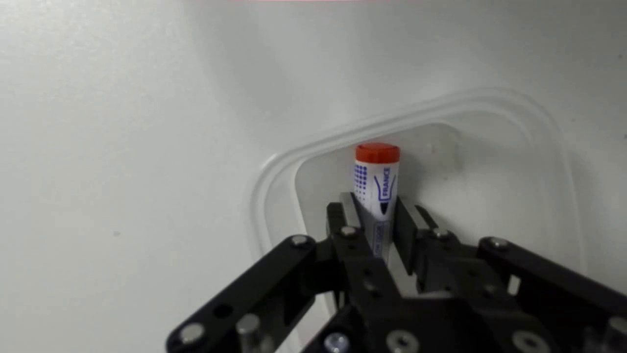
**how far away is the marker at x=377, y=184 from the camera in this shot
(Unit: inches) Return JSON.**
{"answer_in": 6.1}

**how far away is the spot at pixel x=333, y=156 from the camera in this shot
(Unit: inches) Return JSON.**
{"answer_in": 6.8}

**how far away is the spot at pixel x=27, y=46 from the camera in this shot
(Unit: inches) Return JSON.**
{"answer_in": 6.5}

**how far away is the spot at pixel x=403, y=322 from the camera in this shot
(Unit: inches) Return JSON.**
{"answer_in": 3.2}

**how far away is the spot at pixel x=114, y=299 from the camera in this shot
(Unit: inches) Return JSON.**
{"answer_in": 7.6}

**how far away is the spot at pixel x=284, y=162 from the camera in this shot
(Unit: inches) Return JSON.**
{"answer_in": 6.9}

